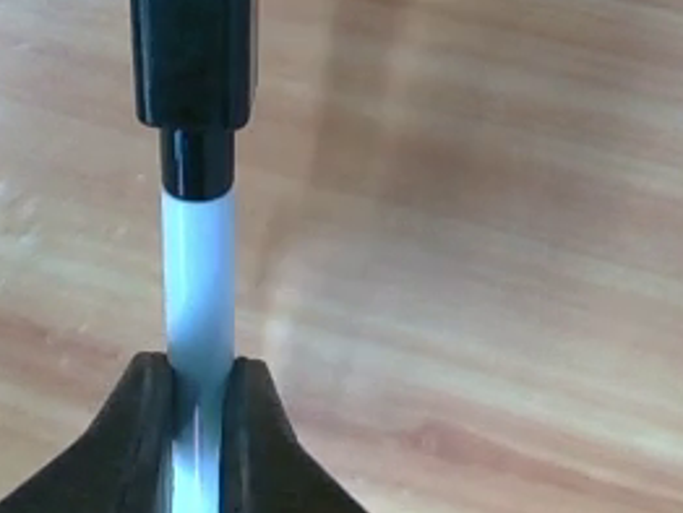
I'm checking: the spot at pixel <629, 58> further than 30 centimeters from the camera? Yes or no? no
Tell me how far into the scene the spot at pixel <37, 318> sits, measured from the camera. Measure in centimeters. 18.0 centimeters
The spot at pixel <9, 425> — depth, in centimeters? 19.3 centimeters
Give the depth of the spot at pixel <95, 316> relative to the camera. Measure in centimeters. 17.9 centimeters
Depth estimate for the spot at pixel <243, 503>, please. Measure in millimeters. 91 millimeters
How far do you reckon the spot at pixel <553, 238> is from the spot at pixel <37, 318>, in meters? 0.091 meters
